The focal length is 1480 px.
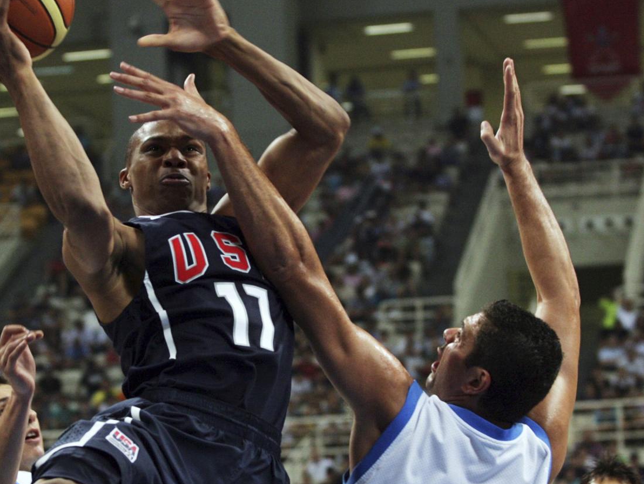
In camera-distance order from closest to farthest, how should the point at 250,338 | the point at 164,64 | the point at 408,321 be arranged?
the point at 250,338, the point at 408,321, the point at 164,64

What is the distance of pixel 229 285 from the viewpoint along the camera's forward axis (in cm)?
470

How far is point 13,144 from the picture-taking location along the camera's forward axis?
33.6 m

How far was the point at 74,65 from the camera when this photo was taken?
115ft

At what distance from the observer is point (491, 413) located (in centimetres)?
448

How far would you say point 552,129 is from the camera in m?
29.9

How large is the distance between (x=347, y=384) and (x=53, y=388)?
18.9m

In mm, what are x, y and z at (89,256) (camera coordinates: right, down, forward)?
(-719, 43, 4547)

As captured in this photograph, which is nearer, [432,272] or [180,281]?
[180,281]

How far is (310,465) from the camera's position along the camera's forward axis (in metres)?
19.5

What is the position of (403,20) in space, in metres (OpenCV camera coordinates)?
(1.84, -4.99, 33.81)

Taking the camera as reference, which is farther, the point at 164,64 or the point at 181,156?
the point at 164,64

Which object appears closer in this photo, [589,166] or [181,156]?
[181,156]

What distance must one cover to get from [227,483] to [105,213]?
0.90 metres

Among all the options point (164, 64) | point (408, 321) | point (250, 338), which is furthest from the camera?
point (164, 64)

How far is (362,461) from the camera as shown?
171 inches

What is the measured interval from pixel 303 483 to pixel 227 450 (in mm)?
14948

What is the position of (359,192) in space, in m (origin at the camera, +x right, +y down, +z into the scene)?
(0.71, -0.93, 28.11)

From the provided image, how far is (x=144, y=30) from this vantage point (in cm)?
2952

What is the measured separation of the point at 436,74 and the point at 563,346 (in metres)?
29.7

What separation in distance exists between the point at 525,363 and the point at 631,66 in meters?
25.3

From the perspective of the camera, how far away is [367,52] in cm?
3639

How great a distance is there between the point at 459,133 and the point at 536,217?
25195mm
